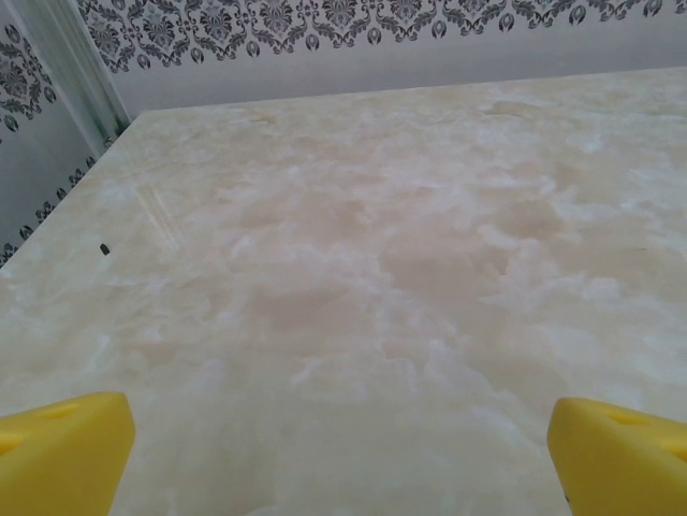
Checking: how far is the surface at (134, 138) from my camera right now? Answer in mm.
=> 413
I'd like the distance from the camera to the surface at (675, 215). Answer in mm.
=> 240
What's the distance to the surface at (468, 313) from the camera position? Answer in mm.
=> 213
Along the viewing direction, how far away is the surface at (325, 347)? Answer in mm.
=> 210
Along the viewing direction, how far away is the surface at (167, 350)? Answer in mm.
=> 222
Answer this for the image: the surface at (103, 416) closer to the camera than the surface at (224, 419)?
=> Yes.
